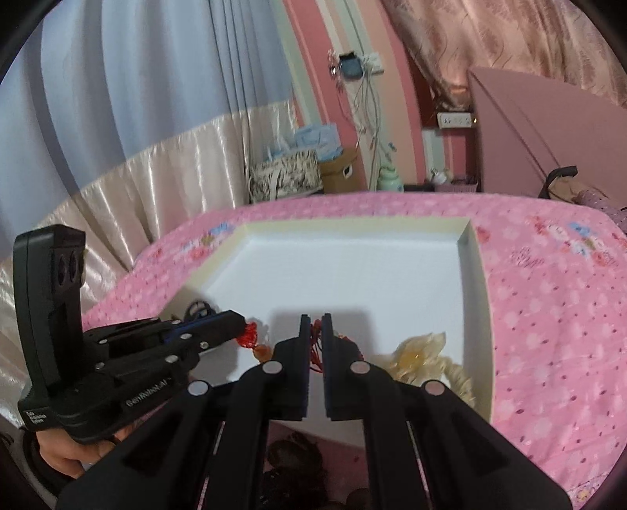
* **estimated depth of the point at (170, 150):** 511 millimeters
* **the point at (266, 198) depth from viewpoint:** 767 millimeters
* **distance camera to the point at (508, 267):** 194 millimeters
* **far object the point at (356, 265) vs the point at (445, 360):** the point at (356, 265)
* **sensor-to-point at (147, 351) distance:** 105 millimeters
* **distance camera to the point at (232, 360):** 210 millimeters
